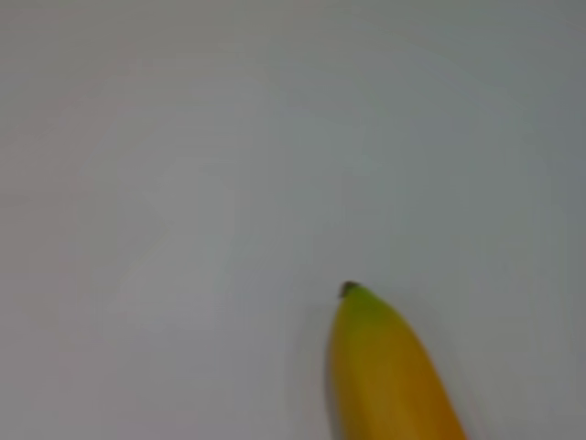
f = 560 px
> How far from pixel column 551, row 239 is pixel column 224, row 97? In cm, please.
19.6 cm.
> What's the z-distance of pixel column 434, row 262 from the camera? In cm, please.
26.5 cm.
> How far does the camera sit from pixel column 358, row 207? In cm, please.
28.4 cm.
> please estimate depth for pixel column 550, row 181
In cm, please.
30.1 cm.
